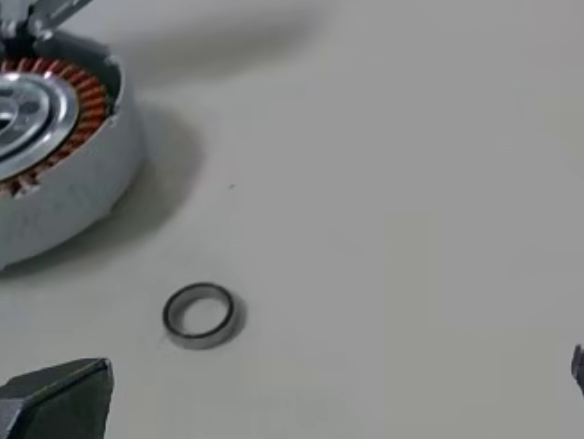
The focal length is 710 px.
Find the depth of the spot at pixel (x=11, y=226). 7.4 inches
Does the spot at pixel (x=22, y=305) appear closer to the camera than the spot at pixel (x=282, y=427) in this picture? no
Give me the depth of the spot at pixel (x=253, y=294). 7.4 inches
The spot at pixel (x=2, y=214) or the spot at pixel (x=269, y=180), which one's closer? the spot at pixel (x=2, y=214)
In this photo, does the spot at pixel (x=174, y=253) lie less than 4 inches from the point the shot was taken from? no
